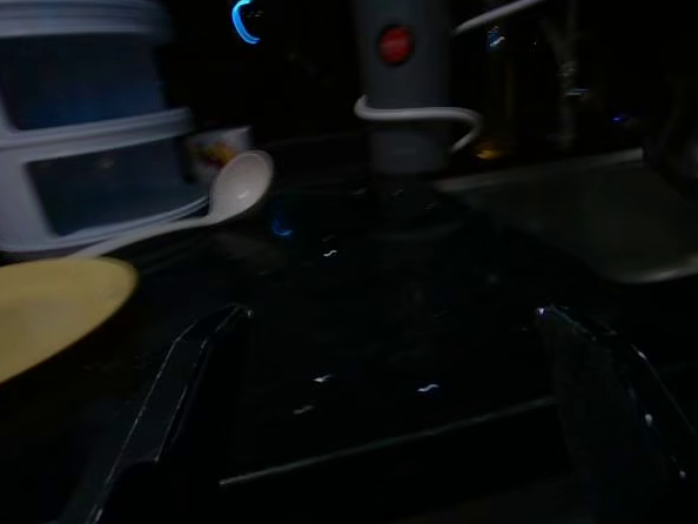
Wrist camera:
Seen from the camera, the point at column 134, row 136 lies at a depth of 472 mm.
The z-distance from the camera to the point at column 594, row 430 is 81 mm.
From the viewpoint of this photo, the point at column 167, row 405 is 71 mm away.
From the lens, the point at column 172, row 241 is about 452 mm away.
